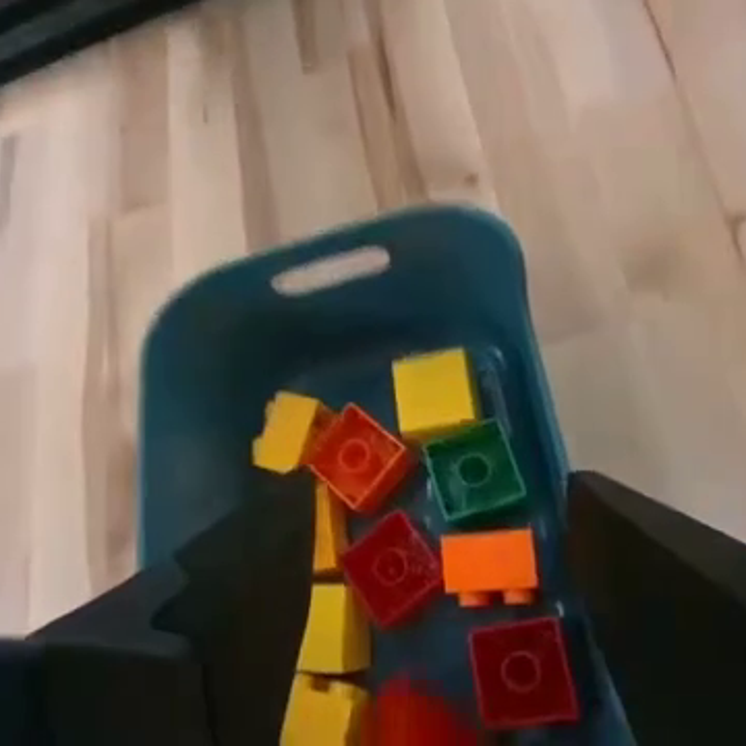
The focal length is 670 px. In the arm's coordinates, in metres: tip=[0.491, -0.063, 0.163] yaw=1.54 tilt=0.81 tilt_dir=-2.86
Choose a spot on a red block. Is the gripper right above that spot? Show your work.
Red block: pixel (517, 651)
Going straight down, the gripper lands at: (536, 591)
Offset right in the image ≈ -0.008 m
Offset up in the image ≈ -0.019 m
Image right, in the arm's axes = (cos(yaw), sin(yaw)) = (cos(1.54), sin(1.54)) = (0.031, 1.000)
Image up, in the arm's axes = (-sin(yaw), cos(yaw)) = (-1.000, 0.031)
Move = offset right × image right + offset up × image up = -0.008 × (0.031, 1.000) + (-0.019) × (-1.000, 0.031) = (0.019, -0.009) m
New position = tip + move = (0.491, -0.063) + (0.019, -0.009) = (0.510, -0.072) m
Length of the move = √(0.019² + (-0.009)²) = 0.021 m
Lined up (within 0.02 m)? 0.021 ≥ 0.02, so no
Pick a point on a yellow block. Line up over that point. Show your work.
Yellow block: pixel (434, 376)
Going straight down, the gripper lands at: (536, 591)
Offset right in the image ≈ -0.032 m
Offset up in the image ≈ 0.081 m
Image right, in the arm's axes = (cos(yaw), sin(yaw)) = (cos(1.54), sin(1.54)) = (0.031, 1.000)
Image up, in the arm's axes = (-sin(yaw), cos(yaw)) = (-1.000, 0.031)
Move = offset right × image right + offset up × image up = -0.032 × (0.031, 1.000) + 0.081 × (-1.000, 0.031) = (-0.082, -0.029) m
New position = tip + move = (0.491, -0.063) + (-0.082, -0.029) = (0.409, -0.092) m
Length of the move = √((-0.082)² + (-0.029)²) = 0.087 m
Lined up before the move (within 0.02 m)? 0.087 ≥ 0.02, so no
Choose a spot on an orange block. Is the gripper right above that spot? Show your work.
Orange block: pixel (490, 566)
Going straight down, the gripper lands at: (536, 591)
Offset right in the image ≈ -0.015 m
Offset up in the image ≈ 0.009 m
Image right, in the arm's axes = (cos(yaw), sin(yaw)) = (cos(1.54), sin(1.54)) = (0.031, 1.000)
Image up, in the arm's axes = (-sin(yaw), cos(yaw)) = (-1.000, 0.031)
Move = offset right × image right + offset up × image up = -0.015 × (0.031, 1.000) + 0.009 × (-1.000, 0.031) = (-0.009, -0.015) m
New position = tip + move = (0.491, -0.063) + (-0.009, -0.015) = (0.482, -0.078) m
Length of the move = √((-0.009)² + (-0.015)²) = 0.017 m
Lined up (within 0.02 m)? 0.017 < 0.02, so yes
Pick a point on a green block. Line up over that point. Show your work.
Green block: pixel (471, 463)
Going straight down, the gripper lands at: (536, 591)
Offset right in the image ≈ -0.021 m
Offset up in the image ≈ 0.048 m
Image right, in the arm's axes = (cos(yaw), sin(yaw)) = (cos(1.54), sin(1.54)) = (0.031, 1.000)
Image up, in the arm's axes = (-sin(yaw), cos(yaw)) = (-1.000, 0.031)
Move = offset right × image right + offset up × image up = -0.021 × (0.031, 1.000) + 0.048 × (-1.000, 0.031) = (-0.049, -0.020) m
New position = tip + move = (0.491, -0.063) + (-0.049, -0.020) = (0.442, -0.083) m
Length of the move = √((-0.049)² + (-0.020)²) = 0.053 m
Lined up before the move (within 0.02 m)? 0.053 ≥ 0.02, so no
